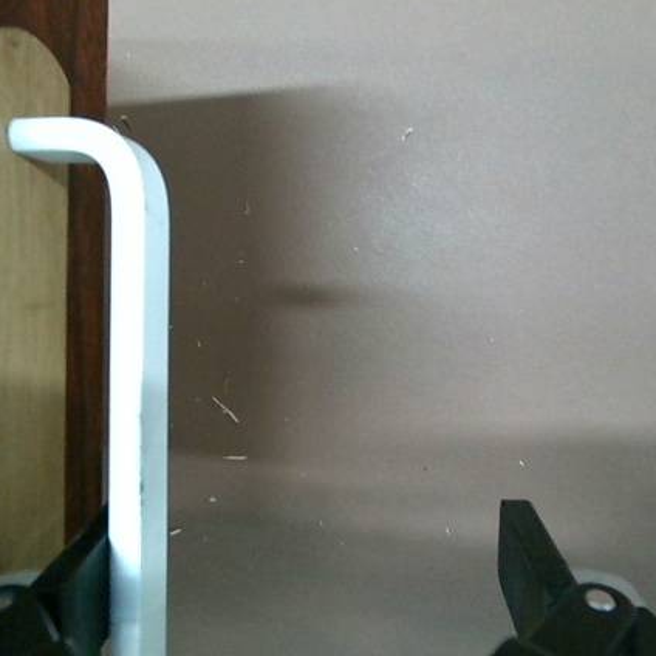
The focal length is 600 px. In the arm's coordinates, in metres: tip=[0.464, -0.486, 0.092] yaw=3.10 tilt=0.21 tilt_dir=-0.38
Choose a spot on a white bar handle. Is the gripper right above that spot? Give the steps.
White bar handle: at (44, 138)
Going straight down, the gripper lands at: (387, 427)
Offset right in the image ≈ -0.052 m
Offset up in the image ≈ 0.098 m
Image right, in the arm's axes = (cos(yaw), sin(yaw)) = (cos(3.10), sin(3.10)) = (-0.999, 0.042)
Image up, in the arm's axes = (-sin(yaw), cos(yaw)) = (-0.042, -0.999)
Move = offset right * image right + offset up * image up = -0.052 * (-0.999, 0.042) + 0.098 * (-0.042, -0.999) = (0.048, -0.100) m
Goal = tip + move = (0.464, -0.486) + (0.048, -0.100) = (0.512, -0.586) m
Distance to move = sqrt(0.048^2 + (-0.100)^2) = 0.111 m
Lined up (within 0.02 m)? 0.111 >= 0.02, so no
